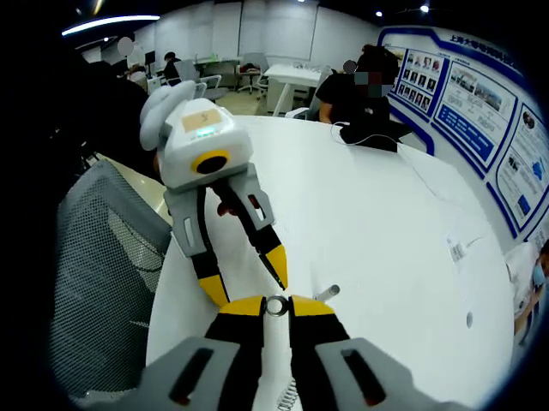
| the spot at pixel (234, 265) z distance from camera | 23.2 centimeters |
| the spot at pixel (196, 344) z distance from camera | 4.7 centimeters |
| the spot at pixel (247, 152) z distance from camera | 13.0 centimeters |
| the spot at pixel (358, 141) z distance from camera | 48.6 centimeters |
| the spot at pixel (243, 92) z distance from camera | 321.9 centimeters |
